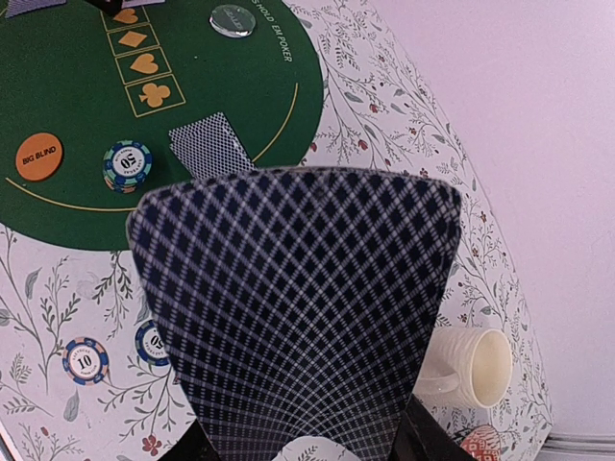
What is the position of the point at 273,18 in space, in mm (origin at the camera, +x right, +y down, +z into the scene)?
(-51, -299, 398)

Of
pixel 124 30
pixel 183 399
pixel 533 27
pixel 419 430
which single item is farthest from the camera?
pixel 533 27

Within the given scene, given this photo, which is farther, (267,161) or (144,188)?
(267,161)

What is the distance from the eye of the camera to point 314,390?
0.073 metres

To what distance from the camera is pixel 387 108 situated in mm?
450

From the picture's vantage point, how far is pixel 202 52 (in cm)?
33.1

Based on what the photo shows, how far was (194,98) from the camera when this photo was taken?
0.312m

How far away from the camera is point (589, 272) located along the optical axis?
38.5 centimetres

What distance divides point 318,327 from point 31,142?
12.56 inches

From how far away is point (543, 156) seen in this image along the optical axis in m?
0.405

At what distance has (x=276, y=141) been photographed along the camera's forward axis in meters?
0.343

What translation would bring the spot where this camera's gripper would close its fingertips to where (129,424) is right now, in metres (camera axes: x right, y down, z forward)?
(-0.149, 0.108, 0.114)

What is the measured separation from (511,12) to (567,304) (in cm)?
48.3

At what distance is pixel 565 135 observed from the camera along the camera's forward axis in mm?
365

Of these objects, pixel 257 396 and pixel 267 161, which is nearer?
pixel 257 396

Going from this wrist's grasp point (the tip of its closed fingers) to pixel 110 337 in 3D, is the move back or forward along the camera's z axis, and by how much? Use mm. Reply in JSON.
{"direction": "forward", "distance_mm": 129}

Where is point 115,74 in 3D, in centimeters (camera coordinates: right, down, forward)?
(-20.3, -16.2, 27.6)

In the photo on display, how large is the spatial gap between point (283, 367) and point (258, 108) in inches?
12.86

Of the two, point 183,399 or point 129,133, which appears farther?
point 129,133

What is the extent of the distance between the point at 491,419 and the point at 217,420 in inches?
19.93

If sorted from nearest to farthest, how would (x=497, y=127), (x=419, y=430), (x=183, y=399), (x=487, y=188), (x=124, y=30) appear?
1. (x=419, y=430)
2. (x=183, y=399)
3. (x=124, y=30)
4. (x=497, y=127)
5. (x=487, y=188)

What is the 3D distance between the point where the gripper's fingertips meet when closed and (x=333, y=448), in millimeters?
251

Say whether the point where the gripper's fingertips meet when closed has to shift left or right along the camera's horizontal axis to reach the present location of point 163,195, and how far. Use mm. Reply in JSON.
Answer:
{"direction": "left", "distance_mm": 22}

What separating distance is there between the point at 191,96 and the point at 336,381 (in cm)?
32.4

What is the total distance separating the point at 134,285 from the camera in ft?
0.799

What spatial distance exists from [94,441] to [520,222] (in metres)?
0.629

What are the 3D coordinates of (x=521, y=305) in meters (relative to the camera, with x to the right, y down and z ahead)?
(0.375, 0.137, 0.485)
